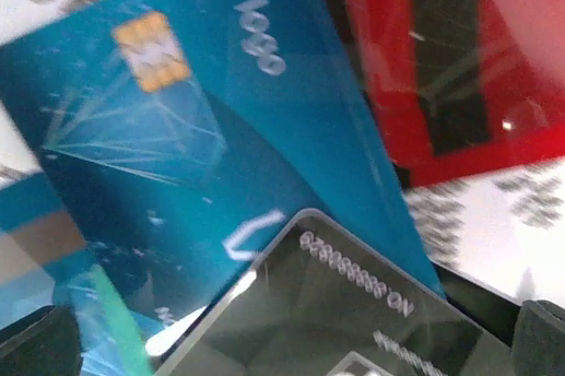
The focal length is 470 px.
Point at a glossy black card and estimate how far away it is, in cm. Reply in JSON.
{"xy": [329, 342], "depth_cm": 9.5}
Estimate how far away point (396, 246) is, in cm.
8.8
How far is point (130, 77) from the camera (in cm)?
7.6
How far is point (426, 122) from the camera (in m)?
0.08
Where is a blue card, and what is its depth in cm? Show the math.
Position in the image: (188, 109)
Edges: (81, 228), (366, 105)
Apparent size = √((366 - 81)² + (228 - 105)²) = 310 px
Real size ≈ 5.6 cm
Distance from the camera = focal length × real size / apparent size = 470 × 5.6 / 310 = 8.5 cm
